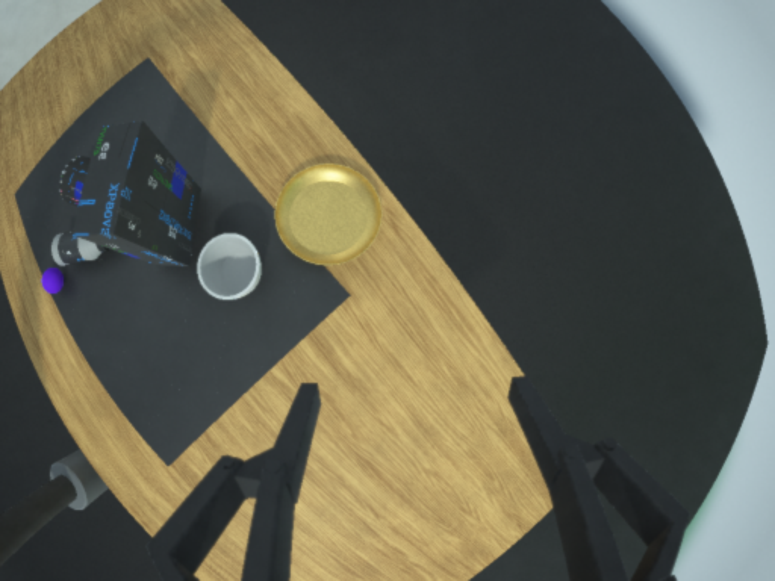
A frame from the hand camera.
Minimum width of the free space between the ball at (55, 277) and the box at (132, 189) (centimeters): 18.0
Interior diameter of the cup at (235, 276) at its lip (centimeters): 6.9
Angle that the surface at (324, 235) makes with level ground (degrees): 0
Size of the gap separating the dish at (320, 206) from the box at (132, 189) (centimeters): 11.7
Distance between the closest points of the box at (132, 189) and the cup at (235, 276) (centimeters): 3.5
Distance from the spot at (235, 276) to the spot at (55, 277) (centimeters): 30.5
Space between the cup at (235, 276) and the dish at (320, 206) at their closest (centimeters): 3.5
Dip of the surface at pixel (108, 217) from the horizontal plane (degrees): 1
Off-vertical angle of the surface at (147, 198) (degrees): 0
